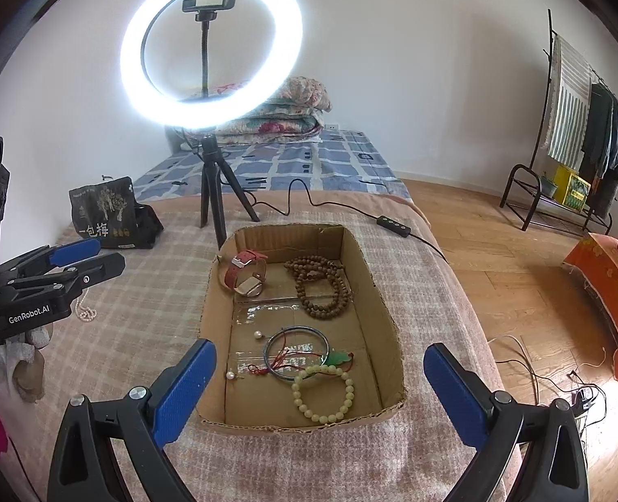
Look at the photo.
(1) Tell me how far into the scene pixel column 132, row 260 sits, measured from the camera.
Options: 69 cm | 39 cm
Solution: 39 cm
(2) Tell me how far into the scene pixel column 375, row 274 sits, measured from the camera.
Options: 19 cm | 5 cm | 36 cm | 10 cm
Solution: 36 cm
(3) Tell me how far into the scene pixel column 258, row 315 sits, measured from the camera.
Options: 14 cm | 30 cm
Solution: 30 cm
(4) Tell me how far into the scene pixel column 213, row 390 sits, measured from the camera.
Options: 9 cm | 19 cm
Solution: 19 cm
(5) Tell me how far into the scene pixel column 258, row 110 sits, measured from the camera.
Options: 141 cm | 49 cm | 70 cm | 99 cm
Solution: 99 cm
(6) Tell me how far into the scene pixel column 437, row 189 sits, measured from the camera.
Options: 496 cm | 278 cm | 155 cm | 887 cm
Solution: 155 cm
(7) Where along the depth axis is pixel column 385, row 365, counting from the camera?
Options: 30 cm | 11 cm | 15 cm | 21 cm
Solution: 21 cm
